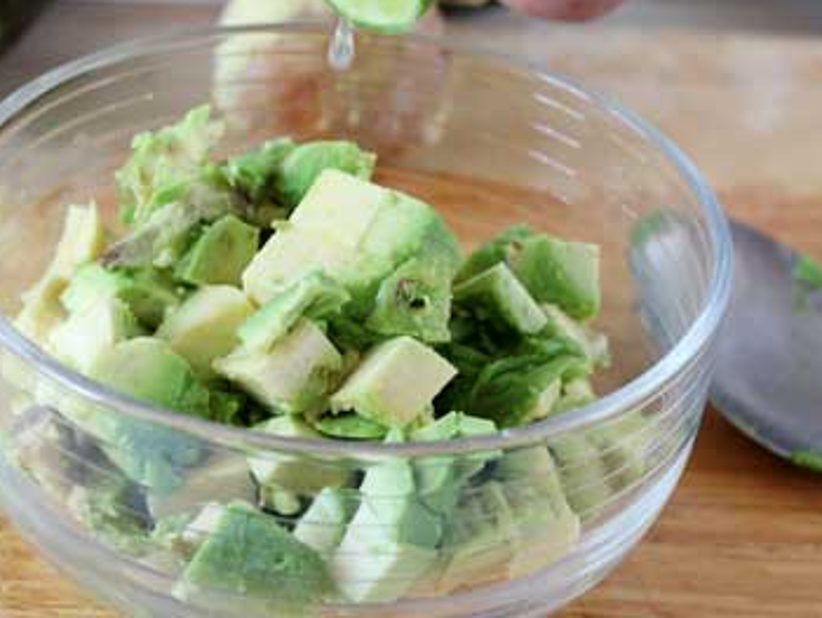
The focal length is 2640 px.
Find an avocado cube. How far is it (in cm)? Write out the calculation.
Position in the image: (254, 565)
Endpoints: (193, 555), (329, 576)
Size in pixels = sqrt((329 - 193)^2 + (576 - 555)^2) = 138 px
Actual size ≈ 2.1 cm
Depth = focal length * actual size / size in pixels = 2640 * 2.1 / 138 = 40.2 cm
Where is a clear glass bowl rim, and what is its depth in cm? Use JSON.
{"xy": [315, 445], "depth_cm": 39.4}
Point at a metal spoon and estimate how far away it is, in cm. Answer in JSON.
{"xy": [750, 332], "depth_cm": 50.4}
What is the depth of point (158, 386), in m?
0.423
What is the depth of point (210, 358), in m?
0.435
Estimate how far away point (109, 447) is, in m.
0.412
